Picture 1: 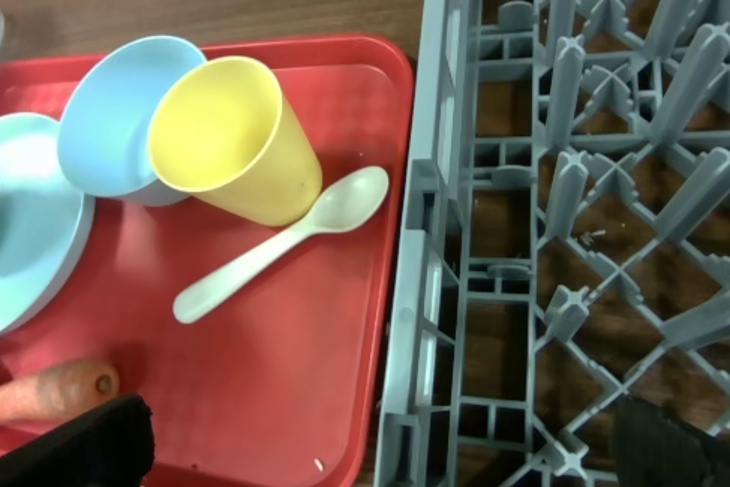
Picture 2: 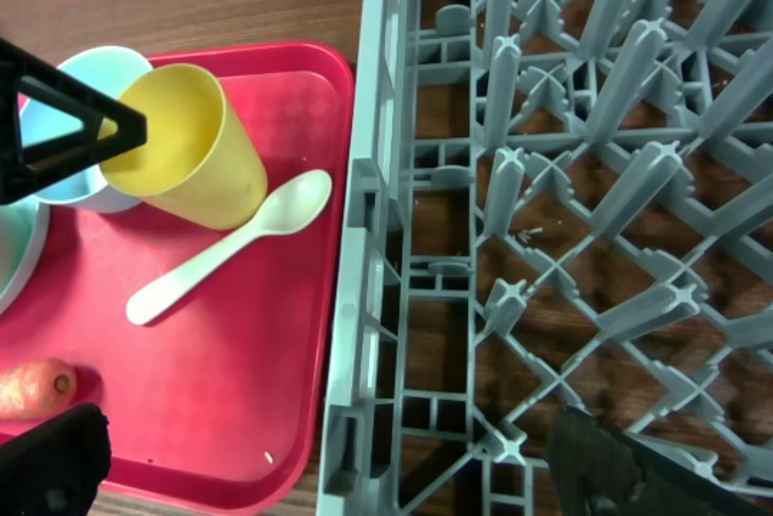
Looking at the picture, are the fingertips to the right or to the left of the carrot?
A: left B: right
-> B: right
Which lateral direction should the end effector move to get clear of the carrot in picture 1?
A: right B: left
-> A: right
